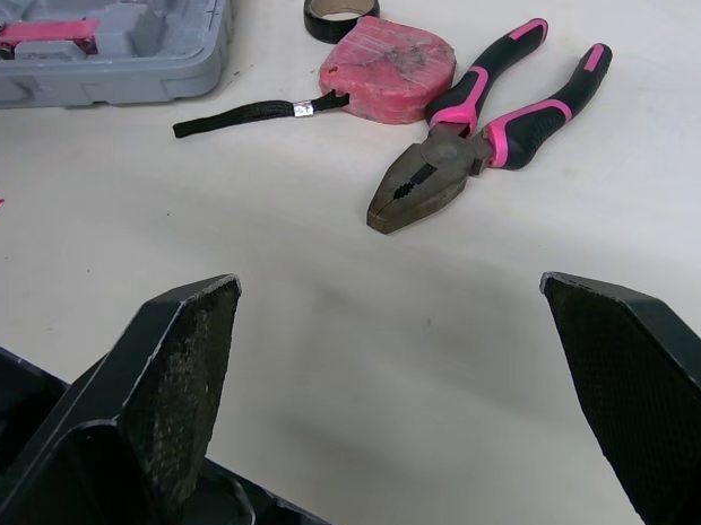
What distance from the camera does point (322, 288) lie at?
0.537 feet

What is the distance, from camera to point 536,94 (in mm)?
217

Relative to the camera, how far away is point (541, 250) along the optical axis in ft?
0.550

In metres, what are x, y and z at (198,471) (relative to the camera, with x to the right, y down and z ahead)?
(-0.026, 0.035, 0.074)

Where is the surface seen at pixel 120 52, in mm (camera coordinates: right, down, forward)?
(-112, -103, 212)

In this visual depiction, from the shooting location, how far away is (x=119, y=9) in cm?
22.5

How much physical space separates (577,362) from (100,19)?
26.7 cm

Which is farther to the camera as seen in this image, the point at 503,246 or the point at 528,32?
the point at 528,32

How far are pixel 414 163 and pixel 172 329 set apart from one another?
132mm

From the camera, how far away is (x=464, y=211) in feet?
0.592

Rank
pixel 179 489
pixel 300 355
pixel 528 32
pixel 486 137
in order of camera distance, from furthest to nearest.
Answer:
pixel 528 32 > pixel 486 137 > pixel 300 355 > pixel 179 489

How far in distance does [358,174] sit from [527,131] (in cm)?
7.3

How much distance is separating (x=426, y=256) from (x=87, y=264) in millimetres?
135

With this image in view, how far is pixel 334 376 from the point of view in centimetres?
14.5

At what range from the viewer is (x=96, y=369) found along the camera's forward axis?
60mm

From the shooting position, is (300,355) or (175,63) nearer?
(300,355)

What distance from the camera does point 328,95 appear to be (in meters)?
0.210

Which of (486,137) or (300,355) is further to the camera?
(486,137)

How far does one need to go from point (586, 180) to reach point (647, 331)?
0.451 feet

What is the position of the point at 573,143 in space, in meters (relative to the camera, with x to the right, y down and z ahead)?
(0.100, -0.054, 0.198)

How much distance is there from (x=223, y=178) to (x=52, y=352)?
0.310ft

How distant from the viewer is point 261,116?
21.3 cm

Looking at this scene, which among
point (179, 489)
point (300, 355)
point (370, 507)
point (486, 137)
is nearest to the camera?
point (179, 489)
